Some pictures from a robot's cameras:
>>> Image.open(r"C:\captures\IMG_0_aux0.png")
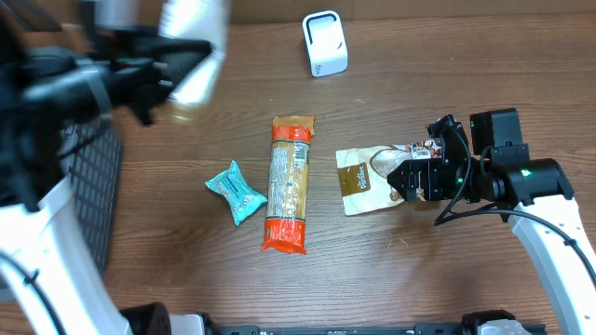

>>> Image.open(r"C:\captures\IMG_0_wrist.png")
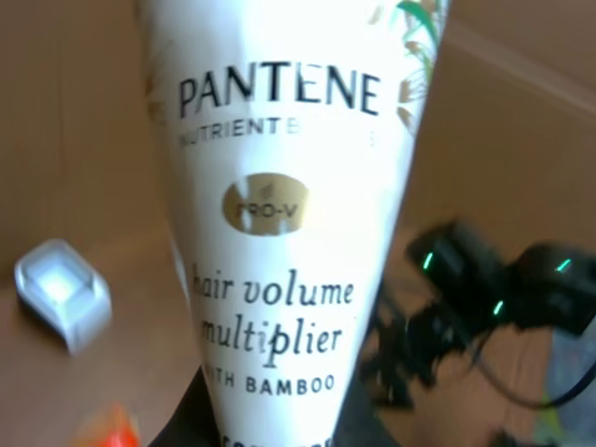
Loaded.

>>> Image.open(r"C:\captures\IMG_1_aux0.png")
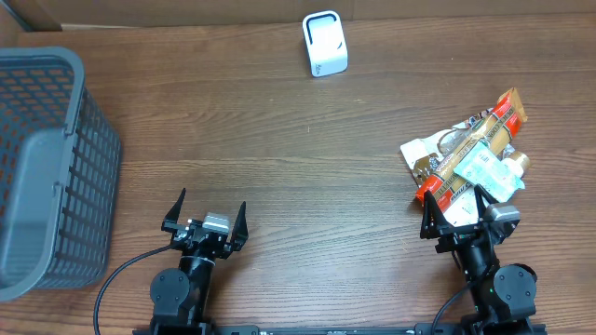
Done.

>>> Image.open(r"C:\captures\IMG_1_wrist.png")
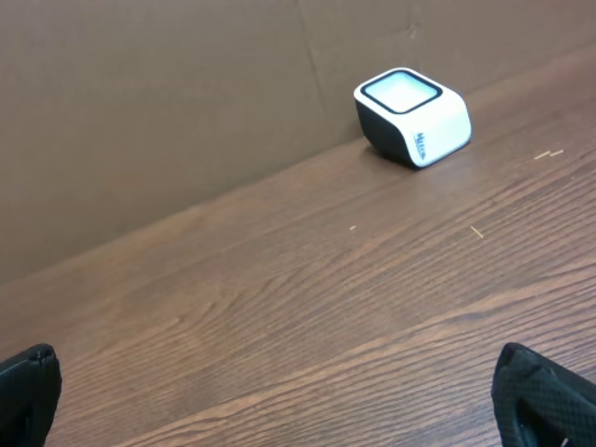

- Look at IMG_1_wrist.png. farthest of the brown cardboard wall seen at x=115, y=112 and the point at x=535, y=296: The brown cardboard wall seen at x=115, y=112
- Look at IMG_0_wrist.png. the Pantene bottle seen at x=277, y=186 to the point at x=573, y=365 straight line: 1181 mm
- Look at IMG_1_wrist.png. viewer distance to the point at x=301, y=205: 511 mm
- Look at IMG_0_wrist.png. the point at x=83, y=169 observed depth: 628 mm
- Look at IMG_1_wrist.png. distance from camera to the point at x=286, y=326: 343 mm
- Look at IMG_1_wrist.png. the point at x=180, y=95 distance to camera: 562 mm
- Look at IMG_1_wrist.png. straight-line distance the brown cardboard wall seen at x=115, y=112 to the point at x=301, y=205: 300 mm
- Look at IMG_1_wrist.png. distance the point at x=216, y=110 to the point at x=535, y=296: 460 mm
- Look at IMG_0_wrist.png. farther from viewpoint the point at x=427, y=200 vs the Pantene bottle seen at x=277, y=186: The point at x=427, y=200
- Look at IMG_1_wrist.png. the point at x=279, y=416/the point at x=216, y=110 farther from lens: The point at x=216, y=110
